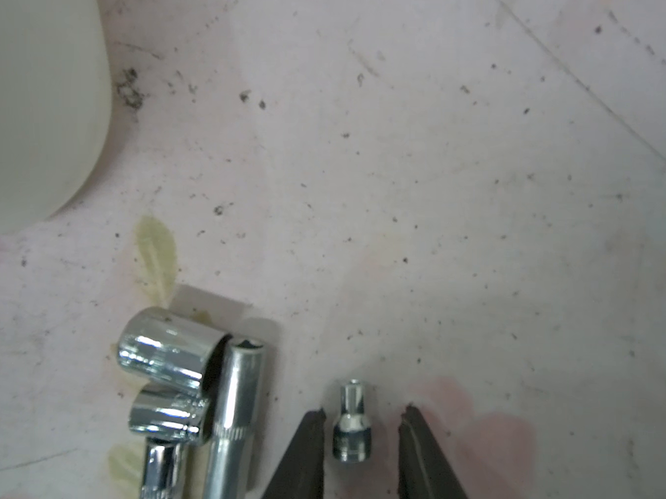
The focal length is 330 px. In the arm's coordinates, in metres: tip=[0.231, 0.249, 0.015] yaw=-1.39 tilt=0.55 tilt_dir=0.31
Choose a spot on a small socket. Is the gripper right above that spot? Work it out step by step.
Small socket: pixel (351, 425)
Going straight down, the gripper lands at: (359, 427)
Gap right in the picture ~ -0.002 m
Gap up in the picture ~ 0.000 m
Picture right, in the arm's axes = (cos(yaw), sin(yaw)) = (cos(-1.39), sin(-1.39)) = (0.180, -0.984)
Picture up, in the arm's axes = (-sin(yaw), cos(yaw)) = (0.984, 0.180)
Move = gap right * picture right + gap up * picture up = -0.002 * (0.180, -0.984) + 0.000 * (0.984, 0.180) = (0.000, 0.002) m
New position = tip + move = (0.231, 0.249) + (0.000, 0.002) = (0.231, 0.251) m
Length of the move = sqrt(0.000**2 + 0.002**2) = 0.002 m
Lined up (within 0.02 m)? 0.002 < 0.02, so yes
